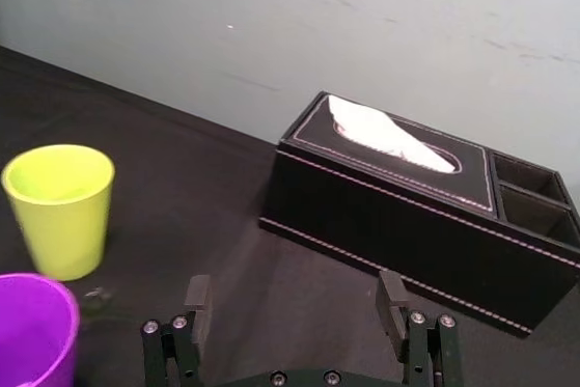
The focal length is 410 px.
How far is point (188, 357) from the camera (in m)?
0.142
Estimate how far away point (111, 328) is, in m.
0.268
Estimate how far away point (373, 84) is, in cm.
68.1
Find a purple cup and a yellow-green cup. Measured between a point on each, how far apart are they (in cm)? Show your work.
Purple cup: pixel (5, 330), depth: about 20.7 cm
Yellow-green cup: pixel (58, 185), depth: about 29.5 cm
Difference in the image plane: about 7.1 cm
Depth difference = 29.5 - 20.7 = 8.8 cm
Total distance = sqrt(difference in the image plane^2 + depth difference^2) = sqrt(7.1^2 + 8.8^2) = 11.3 cm
